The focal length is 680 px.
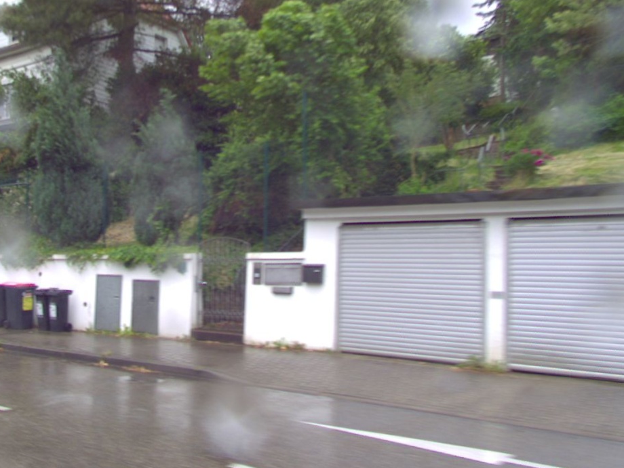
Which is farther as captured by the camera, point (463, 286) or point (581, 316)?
point (463, 286)

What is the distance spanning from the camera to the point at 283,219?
17133 millimetres

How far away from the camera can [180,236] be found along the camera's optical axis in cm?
1428

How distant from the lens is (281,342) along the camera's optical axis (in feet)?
39.8

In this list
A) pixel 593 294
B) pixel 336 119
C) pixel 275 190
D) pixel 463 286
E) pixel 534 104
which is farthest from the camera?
pixel 534 104

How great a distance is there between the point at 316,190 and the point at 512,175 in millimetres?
6250

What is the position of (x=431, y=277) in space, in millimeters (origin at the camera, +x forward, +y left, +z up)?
(11011, -1776, -656)

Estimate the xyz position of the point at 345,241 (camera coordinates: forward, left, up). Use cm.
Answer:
(1176, -52, -12)

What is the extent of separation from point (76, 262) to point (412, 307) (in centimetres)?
765

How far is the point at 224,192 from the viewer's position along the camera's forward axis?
16.4m

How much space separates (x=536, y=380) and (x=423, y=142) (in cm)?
916

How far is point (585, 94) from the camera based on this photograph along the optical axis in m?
26.5

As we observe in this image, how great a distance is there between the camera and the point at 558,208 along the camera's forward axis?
10.1 metres

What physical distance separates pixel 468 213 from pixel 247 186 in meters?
6.78

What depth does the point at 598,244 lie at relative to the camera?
9.94m

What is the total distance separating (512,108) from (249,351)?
25.6 m

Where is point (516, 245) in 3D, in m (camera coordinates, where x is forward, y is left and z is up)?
(10.43, -2.84, -0.17)

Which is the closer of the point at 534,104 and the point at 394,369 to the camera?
the point at 394,369

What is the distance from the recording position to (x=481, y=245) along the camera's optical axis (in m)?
10.7

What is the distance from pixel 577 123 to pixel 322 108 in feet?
37.2

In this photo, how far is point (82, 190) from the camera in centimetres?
1521

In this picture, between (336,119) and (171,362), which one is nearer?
(171,362)

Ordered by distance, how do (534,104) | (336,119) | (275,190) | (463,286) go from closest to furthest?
(463,286), (336,119), (275,190), (534,104)
